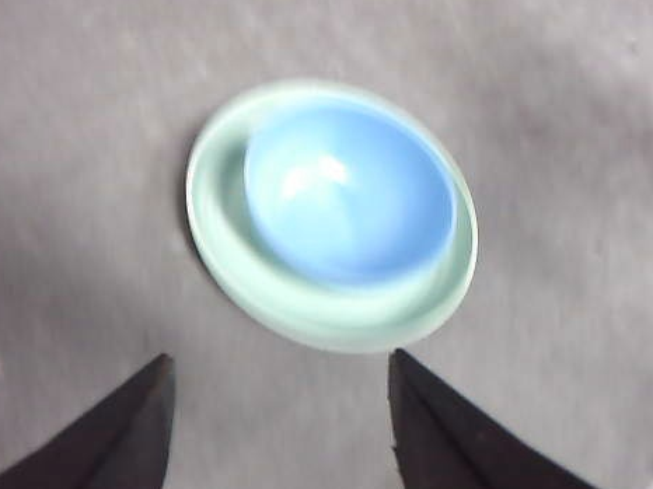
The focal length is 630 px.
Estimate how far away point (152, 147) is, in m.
0.435
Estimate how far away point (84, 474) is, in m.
0.081
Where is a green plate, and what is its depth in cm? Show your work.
Position in the image: (301, 308)
Opposite edges: (188, 160), (473, 274)
Apparent size = √((473 - 188)² + (274 - 160)²) = 307 px
Real size ≈ 20.2 cm
Depth = focal length · real size / apparent size = 630 · 20.2 / 307 = 41.5 cm
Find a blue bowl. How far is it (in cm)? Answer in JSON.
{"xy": [346, 194], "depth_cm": 45.1}
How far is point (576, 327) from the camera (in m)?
0.450
